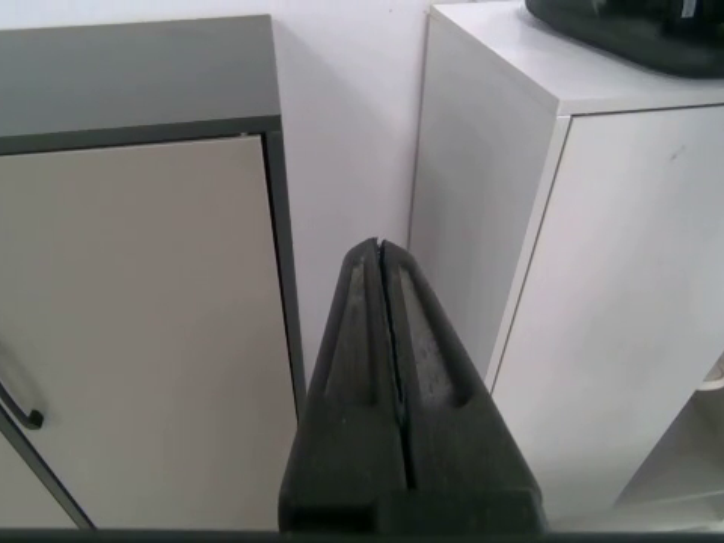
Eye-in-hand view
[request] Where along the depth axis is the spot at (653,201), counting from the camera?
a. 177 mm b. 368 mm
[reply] b.
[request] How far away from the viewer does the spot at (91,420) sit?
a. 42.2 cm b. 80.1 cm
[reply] a.
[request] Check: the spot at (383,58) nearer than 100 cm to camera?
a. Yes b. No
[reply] a.
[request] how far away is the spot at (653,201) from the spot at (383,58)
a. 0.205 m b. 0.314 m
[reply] b.
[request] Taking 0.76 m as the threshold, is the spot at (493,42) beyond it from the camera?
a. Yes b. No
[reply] b.
